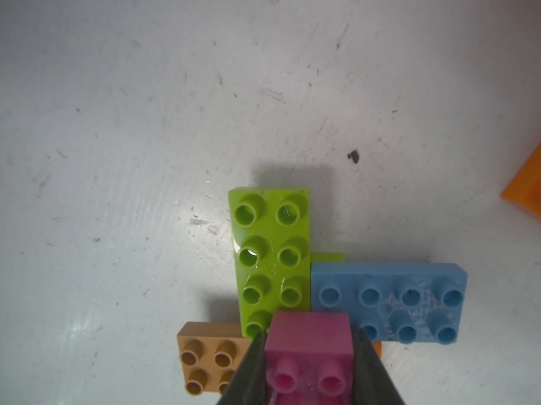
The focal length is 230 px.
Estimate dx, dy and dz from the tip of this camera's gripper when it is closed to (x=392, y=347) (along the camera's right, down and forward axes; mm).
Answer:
(52, 19, 21)

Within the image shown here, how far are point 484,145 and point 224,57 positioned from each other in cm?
10.9

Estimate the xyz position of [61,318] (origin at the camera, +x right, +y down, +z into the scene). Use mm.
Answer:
(-122, 64, 140)

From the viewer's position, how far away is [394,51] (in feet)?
0.28

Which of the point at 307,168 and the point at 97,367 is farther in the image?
the point at 97,367

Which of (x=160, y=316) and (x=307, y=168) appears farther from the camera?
(x=160, y=316)

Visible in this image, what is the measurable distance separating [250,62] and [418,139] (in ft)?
0.24

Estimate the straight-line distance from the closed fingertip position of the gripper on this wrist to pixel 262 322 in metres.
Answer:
0.02

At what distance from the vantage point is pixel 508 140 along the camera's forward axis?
0.08 metres

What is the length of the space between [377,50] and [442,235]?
0.255ft

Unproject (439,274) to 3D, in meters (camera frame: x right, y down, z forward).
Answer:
(0.065, 0.026, 0.082)

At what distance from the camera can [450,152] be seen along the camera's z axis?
0.289ft

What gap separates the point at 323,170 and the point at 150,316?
0.387 ft

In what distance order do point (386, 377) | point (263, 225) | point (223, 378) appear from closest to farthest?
point (386, 377), point (263, 225), point (223, 378)

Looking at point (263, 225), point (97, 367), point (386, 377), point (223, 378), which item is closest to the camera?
point (386, 377)

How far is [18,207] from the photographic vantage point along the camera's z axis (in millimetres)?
125

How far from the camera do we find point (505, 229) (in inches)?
3.64

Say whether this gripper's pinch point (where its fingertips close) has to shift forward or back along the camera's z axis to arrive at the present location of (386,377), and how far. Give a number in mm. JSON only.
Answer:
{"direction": "back", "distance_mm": 31}

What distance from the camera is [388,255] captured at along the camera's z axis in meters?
0.10

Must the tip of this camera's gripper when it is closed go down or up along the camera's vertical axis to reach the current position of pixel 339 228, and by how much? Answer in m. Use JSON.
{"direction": "up", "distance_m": 0.042}

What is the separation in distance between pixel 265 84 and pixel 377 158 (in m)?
0.05

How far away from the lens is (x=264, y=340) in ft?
0.28

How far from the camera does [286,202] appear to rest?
0.08m

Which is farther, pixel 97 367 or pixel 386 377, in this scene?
pixel 97 367

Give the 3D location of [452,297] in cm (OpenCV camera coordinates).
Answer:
(7.2, 3.5, 8.4)

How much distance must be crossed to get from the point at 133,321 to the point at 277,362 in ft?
0.32

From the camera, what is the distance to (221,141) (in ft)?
0.33
